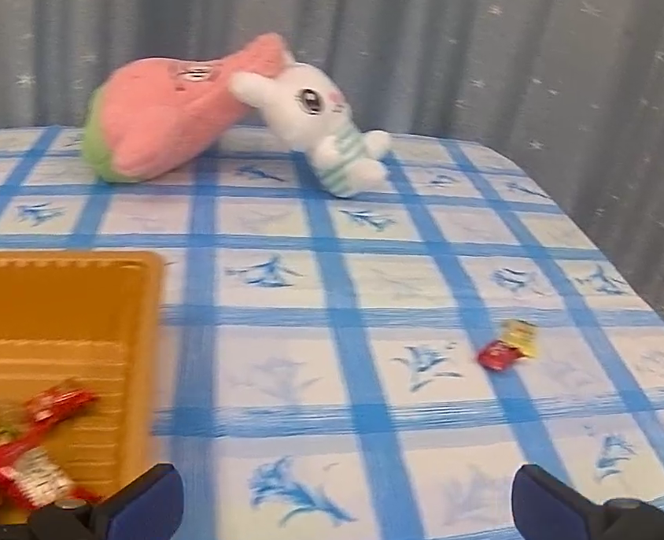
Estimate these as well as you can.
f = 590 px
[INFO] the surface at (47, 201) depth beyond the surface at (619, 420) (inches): 7
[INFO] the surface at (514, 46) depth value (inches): 35
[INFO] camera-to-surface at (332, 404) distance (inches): 16
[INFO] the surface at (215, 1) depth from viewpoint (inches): 32
